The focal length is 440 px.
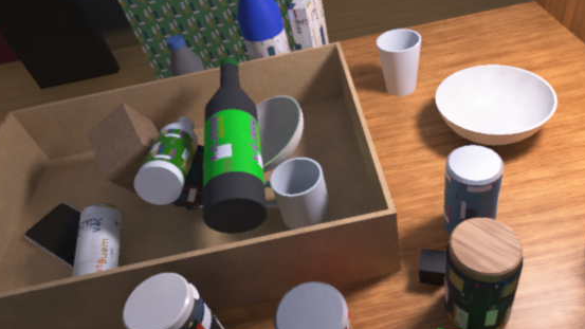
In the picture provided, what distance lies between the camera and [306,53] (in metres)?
0.78

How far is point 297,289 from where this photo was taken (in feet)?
1.49

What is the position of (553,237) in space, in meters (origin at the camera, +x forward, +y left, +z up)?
(0.546, -0.339, -0.094)

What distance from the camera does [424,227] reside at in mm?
601

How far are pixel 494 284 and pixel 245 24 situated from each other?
0.56 metres

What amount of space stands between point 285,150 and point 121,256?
0.973 ft

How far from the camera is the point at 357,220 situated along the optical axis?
48.6cm

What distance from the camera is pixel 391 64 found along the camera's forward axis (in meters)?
0.77

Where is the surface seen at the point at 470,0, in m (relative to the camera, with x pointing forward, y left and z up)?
(2.596, -1.100, 1.014)

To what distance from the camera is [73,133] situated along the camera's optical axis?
0.86 metres

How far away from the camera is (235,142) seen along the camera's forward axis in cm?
57.2

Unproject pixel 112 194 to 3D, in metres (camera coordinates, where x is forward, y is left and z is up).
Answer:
(0.790, 0.305, -0.049)

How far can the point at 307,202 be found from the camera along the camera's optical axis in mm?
599

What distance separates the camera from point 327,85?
2.711ft
